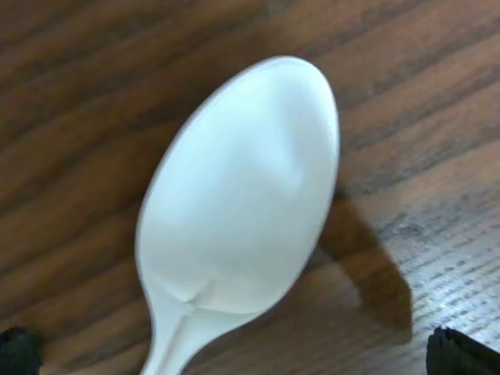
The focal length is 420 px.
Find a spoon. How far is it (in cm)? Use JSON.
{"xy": [244, 191], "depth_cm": 9.0}
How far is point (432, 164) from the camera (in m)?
0.094
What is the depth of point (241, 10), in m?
0.084
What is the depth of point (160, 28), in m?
0.084
